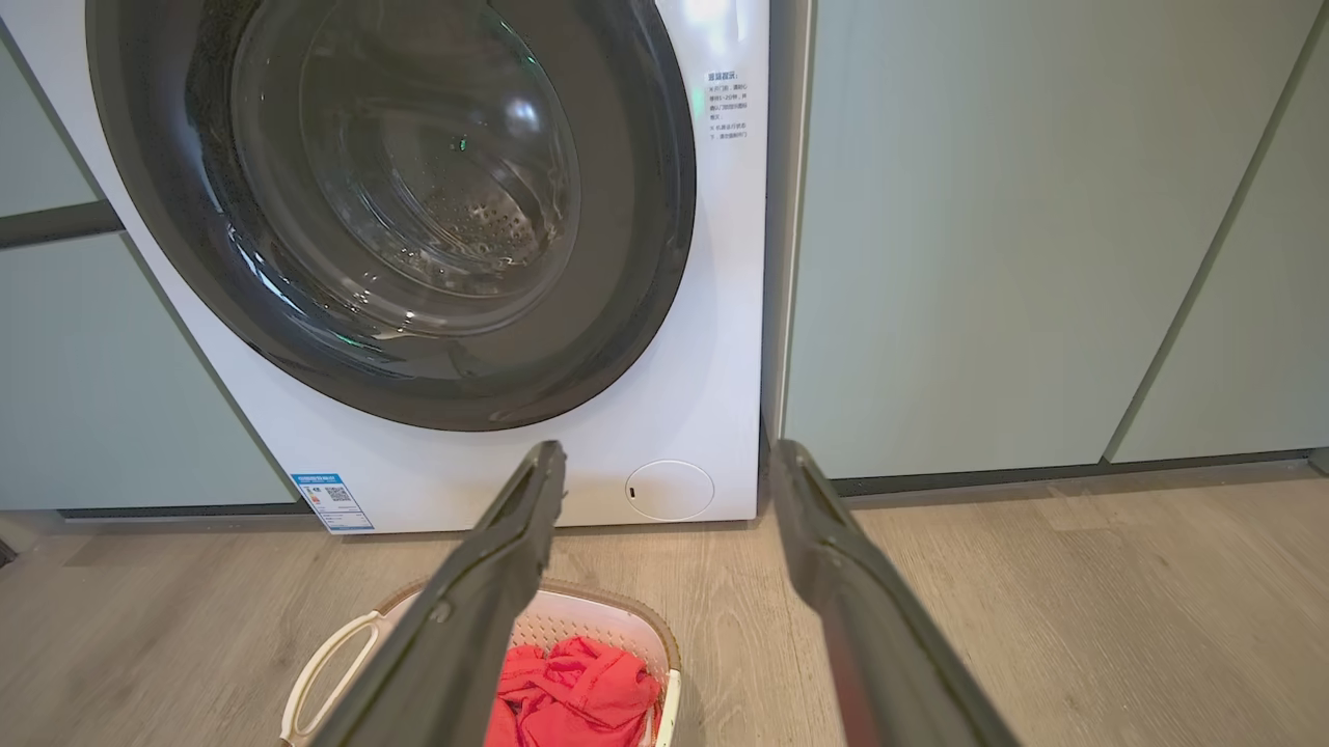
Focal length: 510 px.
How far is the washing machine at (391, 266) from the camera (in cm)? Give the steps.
True span ≈ 60.5 cm
Endpoints: (145, 266), (762, 266)
Span in the image = 762 - 145 = 617 px
Distance = focal length * true span / span in the image = 510 * 60.5 / 617 = 50.0 cm
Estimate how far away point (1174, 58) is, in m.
0.390
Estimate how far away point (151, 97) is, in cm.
37.4
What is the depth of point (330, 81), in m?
0.405
